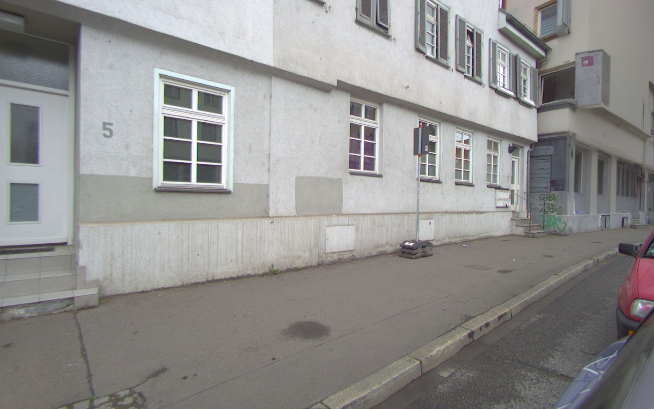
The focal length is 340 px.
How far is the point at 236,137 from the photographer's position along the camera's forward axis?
223 inches

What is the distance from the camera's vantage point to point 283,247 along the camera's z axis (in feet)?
19.9

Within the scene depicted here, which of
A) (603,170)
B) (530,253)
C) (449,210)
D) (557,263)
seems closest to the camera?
(557,263)

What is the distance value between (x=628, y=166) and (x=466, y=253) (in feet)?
45.5

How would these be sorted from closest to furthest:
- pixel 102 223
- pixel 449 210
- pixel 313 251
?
1. pixel 102 223
2. pixel 313 251
3. pixel 449 210

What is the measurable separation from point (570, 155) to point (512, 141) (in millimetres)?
2753

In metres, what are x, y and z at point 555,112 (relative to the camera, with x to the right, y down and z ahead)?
(9.33, -3.40, 13.59)

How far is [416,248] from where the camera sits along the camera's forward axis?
7.62 metres

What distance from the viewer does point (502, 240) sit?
10543 millimetres

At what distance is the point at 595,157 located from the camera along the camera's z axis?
46.3 feet

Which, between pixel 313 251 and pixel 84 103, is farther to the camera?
pixel 313 251

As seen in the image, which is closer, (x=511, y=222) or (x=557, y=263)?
(x=557, y=263)

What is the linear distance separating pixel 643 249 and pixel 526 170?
1102cm

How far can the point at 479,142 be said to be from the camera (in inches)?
436

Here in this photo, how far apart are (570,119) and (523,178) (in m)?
2.75

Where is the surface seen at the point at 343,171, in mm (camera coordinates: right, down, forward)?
(445, -602, 7186)

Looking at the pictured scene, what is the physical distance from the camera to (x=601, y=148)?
14.6 metres

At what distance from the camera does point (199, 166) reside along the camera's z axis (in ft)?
17.5

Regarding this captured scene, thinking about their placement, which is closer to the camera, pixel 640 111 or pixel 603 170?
pixel 603 170

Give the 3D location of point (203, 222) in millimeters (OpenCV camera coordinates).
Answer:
(-1815, 324, 5158)

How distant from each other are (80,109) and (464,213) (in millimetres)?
9640

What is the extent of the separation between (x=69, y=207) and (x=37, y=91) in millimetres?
1608

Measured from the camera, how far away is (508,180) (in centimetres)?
1238
